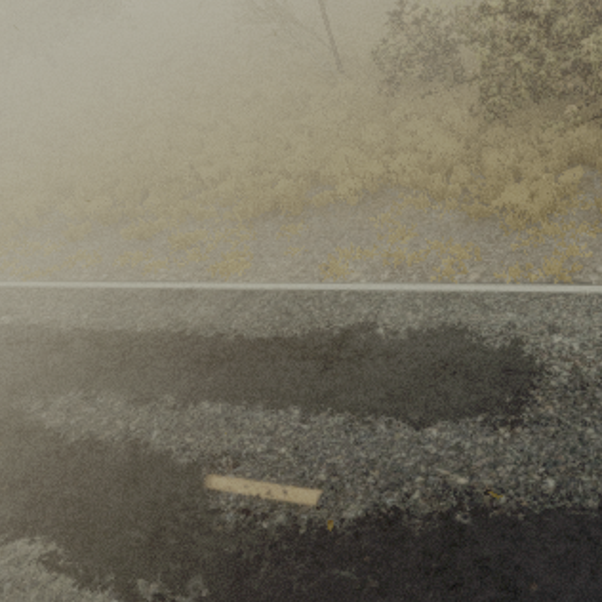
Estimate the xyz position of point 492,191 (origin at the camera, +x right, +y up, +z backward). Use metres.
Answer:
(3.29, 1.88, -9.92)

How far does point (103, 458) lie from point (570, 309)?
6269 millimetres

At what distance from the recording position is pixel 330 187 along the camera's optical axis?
1277 cm

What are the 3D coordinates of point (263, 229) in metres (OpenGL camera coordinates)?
(-0.64, 1.44, -12.23)

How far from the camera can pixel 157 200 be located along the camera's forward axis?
14.3m

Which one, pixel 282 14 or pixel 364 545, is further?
pixel 282 14

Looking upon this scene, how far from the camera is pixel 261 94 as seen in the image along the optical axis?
1768 centimetres

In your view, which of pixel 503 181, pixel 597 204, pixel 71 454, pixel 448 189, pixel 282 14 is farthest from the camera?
pixel 282 14

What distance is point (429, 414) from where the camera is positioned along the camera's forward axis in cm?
694

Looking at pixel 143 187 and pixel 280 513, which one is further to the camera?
pixel 143 187

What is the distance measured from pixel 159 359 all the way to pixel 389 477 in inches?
175

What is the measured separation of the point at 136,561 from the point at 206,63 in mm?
19783

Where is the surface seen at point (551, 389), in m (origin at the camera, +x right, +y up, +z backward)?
(2.86, -1.00, -6.58)

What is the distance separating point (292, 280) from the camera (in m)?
10.4

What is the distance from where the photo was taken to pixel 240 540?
661cm

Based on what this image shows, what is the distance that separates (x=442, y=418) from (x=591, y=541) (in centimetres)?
208

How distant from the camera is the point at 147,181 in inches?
615

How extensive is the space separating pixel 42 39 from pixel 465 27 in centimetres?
2298

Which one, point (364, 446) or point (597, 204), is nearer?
point (364, 446)

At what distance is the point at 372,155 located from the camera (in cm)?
1276

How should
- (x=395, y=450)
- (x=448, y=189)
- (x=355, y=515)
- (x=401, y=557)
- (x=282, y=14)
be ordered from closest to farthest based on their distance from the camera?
1. (x=401, y=557)
2. (x=355, y=515)
3. (x=395, y=450)
4. (x=448, y=189)
5. (x=282, y=14)

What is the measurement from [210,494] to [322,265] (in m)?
4.43

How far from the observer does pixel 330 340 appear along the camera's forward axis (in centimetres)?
862
